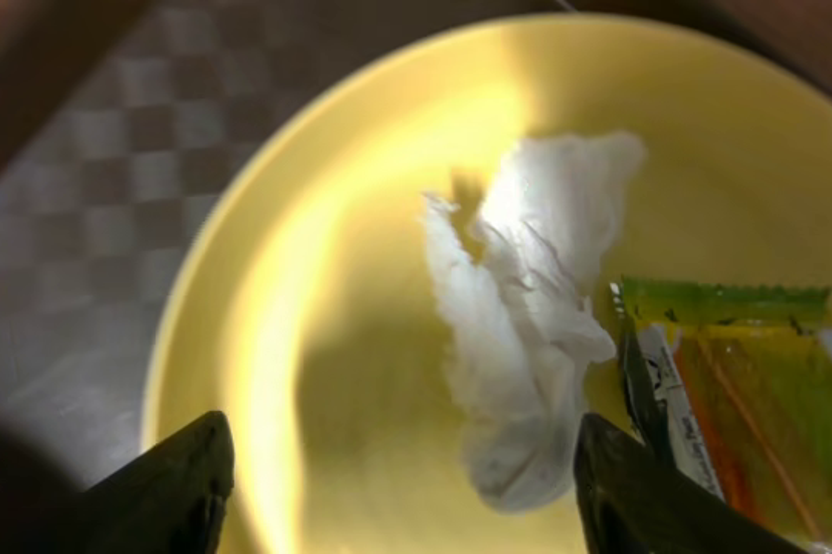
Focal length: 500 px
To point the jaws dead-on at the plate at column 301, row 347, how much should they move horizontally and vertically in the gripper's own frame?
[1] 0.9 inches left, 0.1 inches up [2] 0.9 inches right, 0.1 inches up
1
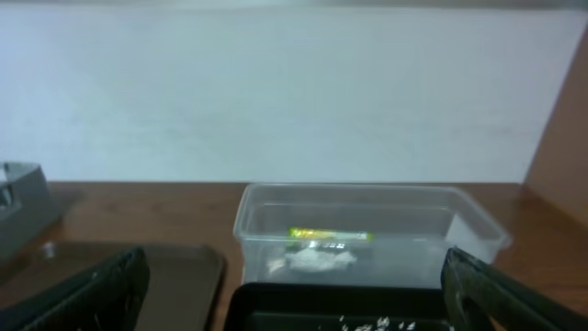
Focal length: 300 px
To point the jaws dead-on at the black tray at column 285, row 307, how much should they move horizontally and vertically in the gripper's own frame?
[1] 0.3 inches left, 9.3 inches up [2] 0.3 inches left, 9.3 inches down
2
